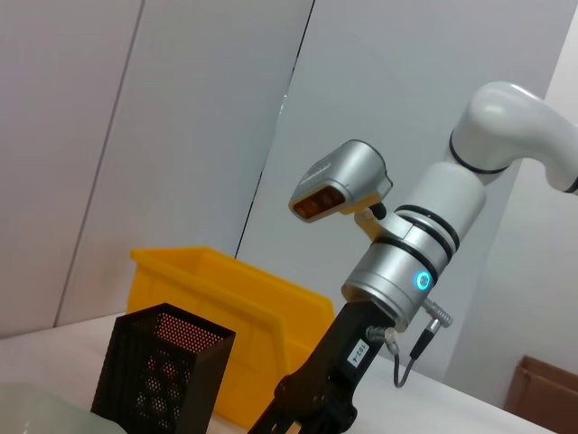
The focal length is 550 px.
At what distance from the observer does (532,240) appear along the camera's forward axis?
9.604ft

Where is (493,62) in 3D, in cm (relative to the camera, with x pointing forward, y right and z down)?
(85.6, 32.5, -24.2)

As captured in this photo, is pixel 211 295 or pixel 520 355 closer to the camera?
pixel 211 295

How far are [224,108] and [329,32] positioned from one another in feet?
0.861

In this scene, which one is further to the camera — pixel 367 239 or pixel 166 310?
pixel 367 239

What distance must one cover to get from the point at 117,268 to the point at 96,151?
0.556 ft

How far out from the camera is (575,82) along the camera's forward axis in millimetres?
2663

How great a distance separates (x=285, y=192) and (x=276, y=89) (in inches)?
6.93

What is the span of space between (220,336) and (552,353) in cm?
293.7

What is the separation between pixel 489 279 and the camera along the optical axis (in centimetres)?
300.2

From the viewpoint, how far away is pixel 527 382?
2.573 meters

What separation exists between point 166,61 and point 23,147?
0.213 metres

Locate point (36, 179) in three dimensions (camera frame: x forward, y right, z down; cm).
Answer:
(53.6, -23.8, -3.9)

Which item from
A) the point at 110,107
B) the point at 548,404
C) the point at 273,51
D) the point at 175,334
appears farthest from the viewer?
the point at 548,404

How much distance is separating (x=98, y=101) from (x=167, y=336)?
26.3 centimetres

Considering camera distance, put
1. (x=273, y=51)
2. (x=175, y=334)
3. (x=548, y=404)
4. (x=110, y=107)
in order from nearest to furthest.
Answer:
(x=175, y=334)
(x=110, y=107)
(x=273, y=51)
(x=548, y=404)

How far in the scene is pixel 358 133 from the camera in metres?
0.926

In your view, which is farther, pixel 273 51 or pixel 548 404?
pixel 548 404

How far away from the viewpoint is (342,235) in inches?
37.12

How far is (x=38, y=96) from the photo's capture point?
1.667ft

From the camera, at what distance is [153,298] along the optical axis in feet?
1.854

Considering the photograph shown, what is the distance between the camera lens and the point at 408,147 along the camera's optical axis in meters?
0.901

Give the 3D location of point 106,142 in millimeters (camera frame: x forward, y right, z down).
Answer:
(607, -194, -85)
